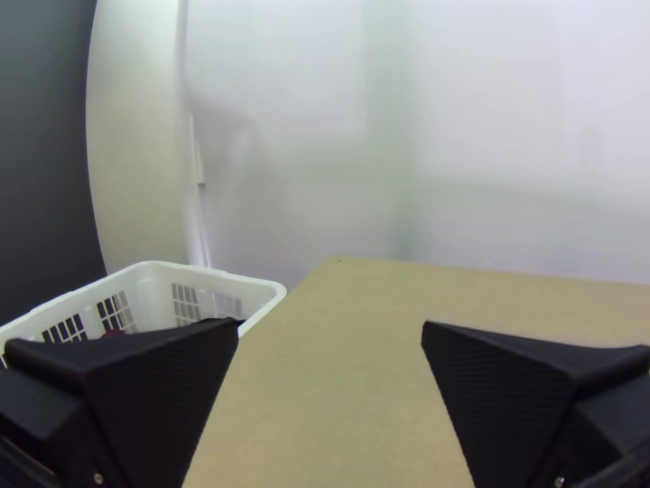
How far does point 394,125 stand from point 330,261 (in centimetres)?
29.6

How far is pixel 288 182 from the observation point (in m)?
0.670

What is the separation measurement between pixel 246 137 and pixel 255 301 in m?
0.370

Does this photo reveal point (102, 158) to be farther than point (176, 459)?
Yes

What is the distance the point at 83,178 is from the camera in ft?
2.901

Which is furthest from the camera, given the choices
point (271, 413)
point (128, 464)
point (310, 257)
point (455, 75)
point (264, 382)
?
point (310, 257)

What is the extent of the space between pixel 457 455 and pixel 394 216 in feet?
1.640

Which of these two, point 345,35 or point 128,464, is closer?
point 128,464

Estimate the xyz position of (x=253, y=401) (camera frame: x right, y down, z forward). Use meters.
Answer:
(-0.066, 0.143, 0.253)

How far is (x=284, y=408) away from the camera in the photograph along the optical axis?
0.808 feet

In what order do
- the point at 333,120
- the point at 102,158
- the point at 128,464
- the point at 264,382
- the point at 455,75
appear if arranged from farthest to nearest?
the point at 102,158 → the point at 333,120 → the point at 455,75 → the point at 264,382 → the point at 128,464

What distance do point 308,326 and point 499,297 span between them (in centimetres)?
28.5

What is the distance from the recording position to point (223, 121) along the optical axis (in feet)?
2.190

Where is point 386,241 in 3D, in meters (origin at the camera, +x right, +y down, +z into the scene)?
(0.130, -0.005, 0.648)

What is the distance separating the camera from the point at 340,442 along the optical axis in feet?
0.680

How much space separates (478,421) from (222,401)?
9.79 inches

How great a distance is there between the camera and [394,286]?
18.72 inches

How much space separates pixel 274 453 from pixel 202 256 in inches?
27.54

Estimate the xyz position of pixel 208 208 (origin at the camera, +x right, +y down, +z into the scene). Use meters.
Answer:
(-0.298, -0.092, 0.760)

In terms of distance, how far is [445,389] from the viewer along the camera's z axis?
0.086 meters

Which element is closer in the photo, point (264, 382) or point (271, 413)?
point (271, 413)

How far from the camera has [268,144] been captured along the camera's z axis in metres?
0.654

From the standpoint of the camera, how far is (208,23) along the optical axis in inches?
23.55
